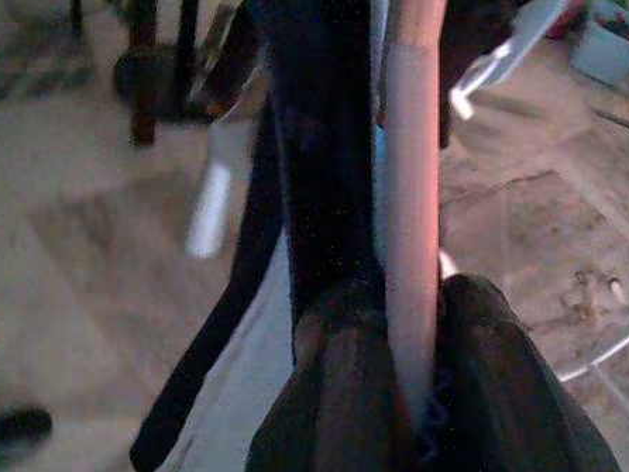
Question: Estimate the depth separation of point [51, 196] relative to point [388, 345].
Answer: 1012 millimetres.

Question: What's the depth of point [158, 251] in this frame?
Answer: 1054 millimetres.

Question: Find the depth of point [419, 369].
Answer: 68 millimetres.

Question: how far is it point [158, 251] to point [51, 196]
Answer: 218 millimetres.

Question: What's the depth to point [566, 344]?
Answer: 1147 millimetres.

